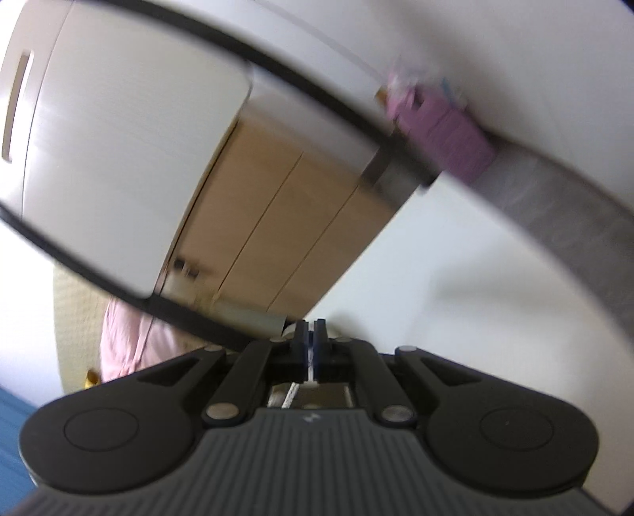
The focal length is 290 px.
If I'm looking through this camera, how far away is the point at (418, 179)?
0.269 meters
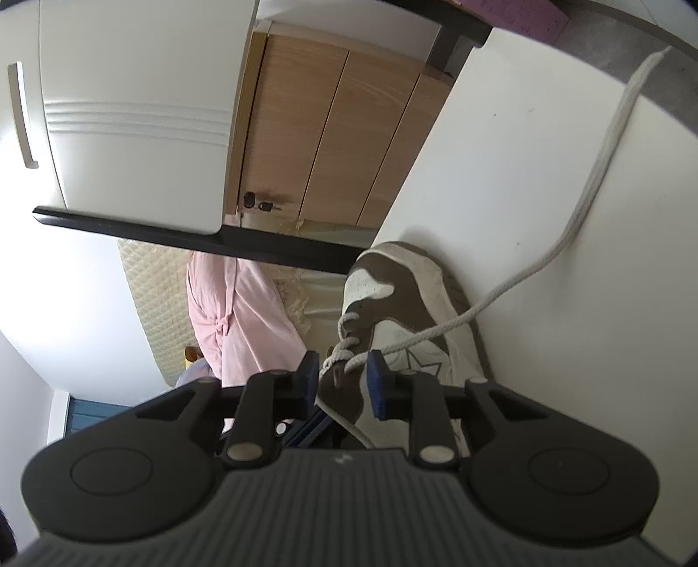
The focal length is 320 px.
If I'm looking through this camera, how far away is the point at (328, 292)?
0.783 meters
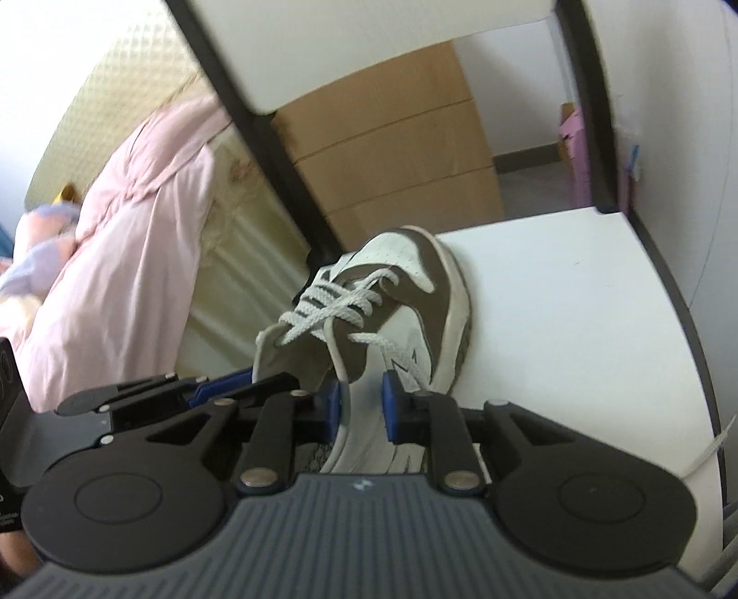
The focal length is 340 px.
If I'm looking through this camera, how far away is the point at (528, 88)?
0.814 meters
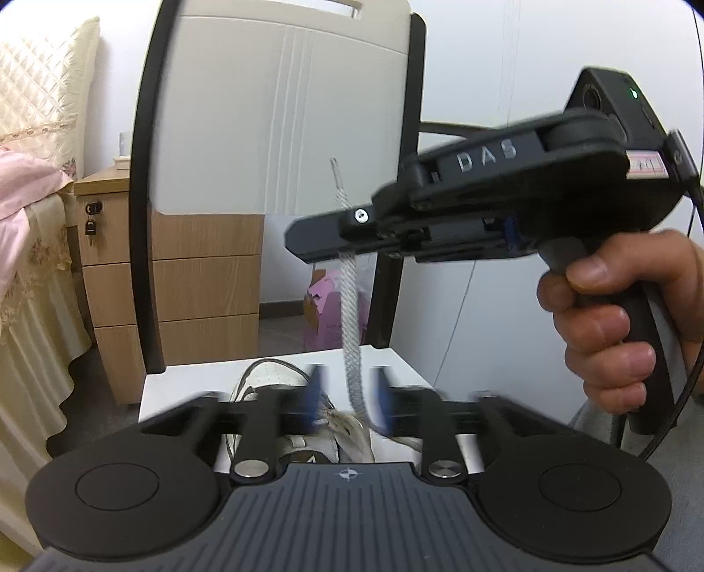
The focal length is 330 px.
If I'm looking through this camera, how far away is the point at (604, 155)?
0.073 meters
